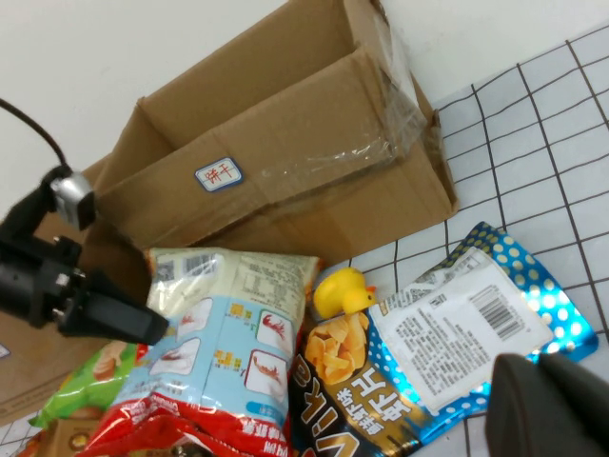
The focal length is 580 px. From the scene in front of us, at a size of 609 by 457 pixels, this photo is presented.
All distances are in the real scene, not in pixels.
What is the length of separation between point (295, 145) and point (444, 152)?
0.628 ft

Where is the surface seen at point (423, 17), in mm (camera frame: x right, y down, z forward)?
(120, -224, 585)

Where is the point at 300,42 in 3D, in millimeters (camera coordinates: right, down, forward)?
(-4, -196, 575)

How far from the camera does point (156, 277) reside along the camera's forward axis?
1.643ft

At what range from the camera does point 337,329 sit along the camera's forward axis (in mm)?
428

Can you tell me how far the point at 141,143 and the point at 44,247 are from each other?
0.722 feet

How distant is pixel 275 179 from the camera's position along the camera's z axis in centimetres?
47.8

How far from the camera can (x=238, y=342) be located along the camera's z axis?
1.382 feet

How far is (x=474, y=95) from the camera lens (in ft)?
2.034

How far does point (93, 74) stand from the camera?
641mm

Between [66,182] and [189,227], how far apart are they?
0.112 m

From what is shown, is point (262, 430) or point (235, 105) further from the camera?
point (235, 105)

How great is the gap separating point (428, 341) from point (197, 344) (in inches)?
6.49

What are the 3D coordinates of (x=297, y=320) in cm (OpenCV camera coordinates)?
(-0.5, 6.5, 47.1)

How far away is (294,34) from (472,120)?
0.655ft

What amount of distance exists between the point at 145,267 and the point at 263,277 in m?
0.195

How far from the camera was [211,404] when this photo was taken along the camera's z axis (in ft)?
1.240

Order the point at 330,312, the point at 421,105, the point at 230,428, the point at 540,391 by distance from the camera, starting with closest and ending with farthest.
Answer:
the point at 540,391 → the point at 230,428 → the point at 330,312 → the point at 421,105

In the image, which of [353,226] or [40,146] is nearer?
[353,226]

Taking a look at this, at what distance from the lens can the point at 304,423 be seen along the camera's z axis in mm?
423

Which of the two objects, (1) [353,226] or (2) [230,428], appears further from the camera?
(1) [353,226]

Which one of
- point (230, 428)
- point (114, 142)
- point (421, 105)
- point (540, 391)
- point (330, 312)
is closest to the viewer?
point (540, 391)

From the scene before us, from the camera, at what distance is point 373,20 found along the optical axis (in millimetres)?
510
